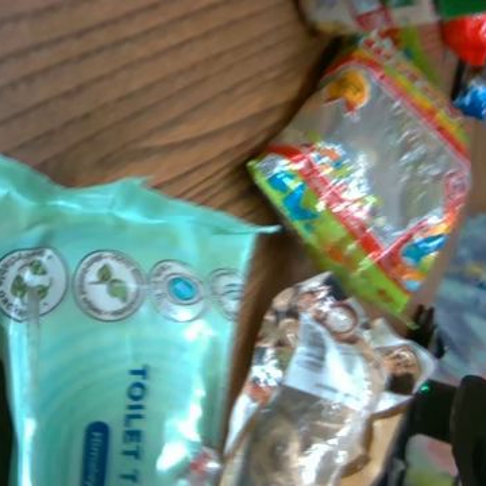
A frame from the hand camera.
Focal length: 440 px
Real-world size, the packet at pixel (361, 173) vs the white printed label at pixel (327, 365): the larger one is the packet.
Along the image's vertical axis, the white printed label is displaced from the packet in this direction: down.
